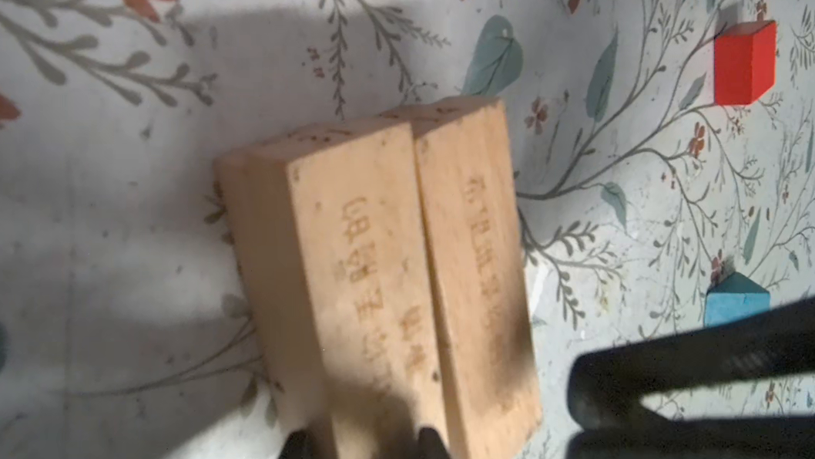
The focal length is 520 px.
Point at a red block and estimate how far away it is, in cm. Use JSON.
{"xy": [744, 63], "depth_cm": 23.0}
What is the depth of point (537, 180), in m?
0.162
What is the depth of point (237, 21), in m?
0.097
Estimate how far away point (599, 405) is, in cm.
11.8
